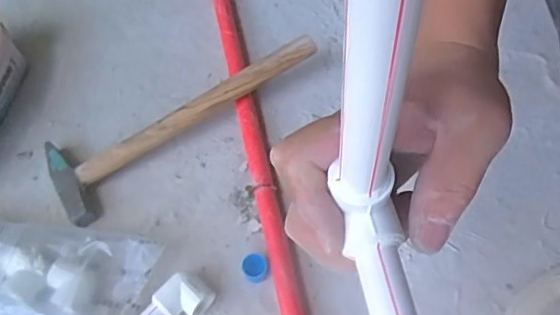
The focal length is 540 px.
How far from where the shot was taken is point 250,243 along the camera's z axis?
532 mm

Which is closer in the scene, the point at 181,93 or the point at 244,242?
the point at 244,242

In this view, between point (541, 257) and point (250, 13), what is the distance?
435 mm

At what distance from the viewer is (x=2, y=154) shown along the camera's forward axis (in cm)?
60.5

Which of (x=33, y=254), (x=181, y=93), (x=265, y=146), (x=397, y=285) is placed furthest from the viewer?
(x=181, y=93)

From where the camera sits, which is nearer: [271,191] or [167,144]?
[271,191]

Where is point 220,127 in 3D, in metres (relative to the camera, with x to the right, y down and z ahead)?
(-0.065, -0.033, 0.597)

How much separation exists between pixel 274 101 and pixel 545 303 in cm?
33.1

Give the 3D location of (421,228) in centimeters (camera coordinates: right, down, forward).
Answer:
(6.7, 3.4, 25.8)

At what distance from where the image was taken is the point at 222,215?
1.776ft

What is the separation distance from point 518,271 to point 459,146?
0.304 metres

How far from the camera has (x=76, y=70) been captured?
2.129ft

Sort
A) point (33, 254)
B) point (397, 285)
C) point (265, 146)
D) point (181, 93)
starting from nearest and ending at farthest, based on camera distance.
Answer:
point (397, 285), point (33, 254), point (265, 146), point (181, 93)

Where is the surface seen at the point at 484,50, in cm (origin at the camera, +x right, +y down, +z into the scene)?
(10.9, -5.7, 29.0)

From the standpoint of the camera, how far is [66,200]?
0.542 m

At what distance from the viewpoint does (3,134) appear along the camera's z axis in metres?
0.621

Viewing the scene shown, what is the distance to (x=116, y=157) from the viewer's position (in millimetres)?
557

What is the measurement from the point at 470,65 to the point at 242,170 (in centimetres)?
32.7

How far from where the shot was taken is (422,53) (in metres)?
0.288

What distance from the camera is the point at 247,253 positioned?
1.734 feet

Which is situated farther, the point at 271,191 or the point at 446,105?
the point at 271,191

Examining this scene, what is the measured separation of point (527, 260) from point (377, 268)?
325 mm

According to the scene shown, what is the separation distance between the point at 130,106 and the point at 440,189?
1.470 feet
